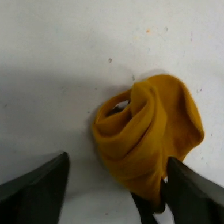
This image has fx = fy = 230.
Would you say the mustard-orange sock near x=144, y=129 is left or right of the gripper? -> right
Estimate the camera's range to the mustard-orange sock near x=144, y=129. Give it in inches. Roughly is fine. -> ~5 inches
